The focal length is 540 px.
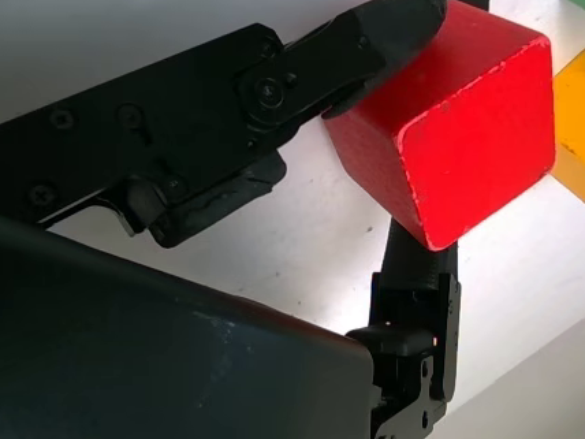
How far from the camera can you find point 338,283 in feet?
0.842

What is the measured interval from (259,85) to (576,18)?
0.569ft

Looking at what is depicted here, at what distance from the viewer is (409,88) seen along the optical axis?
118 mm

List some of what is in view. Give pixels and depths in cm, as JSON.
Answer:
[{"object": "red block", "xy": [458, 119], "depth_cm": 11.8}]

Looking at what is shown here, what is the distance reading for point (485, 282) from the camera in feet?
1.221

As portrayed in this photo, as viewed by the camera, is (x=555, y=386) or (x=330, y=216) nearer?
(x=330, y=216)

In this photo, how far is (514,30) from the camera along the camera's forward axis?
119 mm

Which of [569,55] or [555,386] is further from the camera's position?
[555,386]

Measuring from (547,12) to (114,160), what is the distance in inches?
6.93

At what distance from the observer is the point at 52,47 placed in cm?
11.5

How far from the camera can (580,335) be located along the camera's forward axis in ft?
2.867

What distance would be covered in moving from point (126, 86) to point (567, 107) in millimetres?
198

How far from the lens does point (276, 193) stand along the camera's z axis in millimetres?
189

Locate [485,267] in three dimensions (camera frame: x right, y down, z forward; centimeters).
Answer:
(12.9, 3.2, 35.0)

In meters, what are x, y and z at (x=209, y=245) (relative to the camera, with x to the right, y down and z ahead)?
(-0.028, 0.009, 0.190)

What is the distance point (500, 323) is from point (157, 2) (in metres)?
0.436

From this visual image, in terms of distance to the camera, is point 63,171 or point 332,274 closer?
point 63,171

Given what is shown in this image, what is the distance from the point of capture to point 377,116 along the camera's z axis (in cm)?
11.9
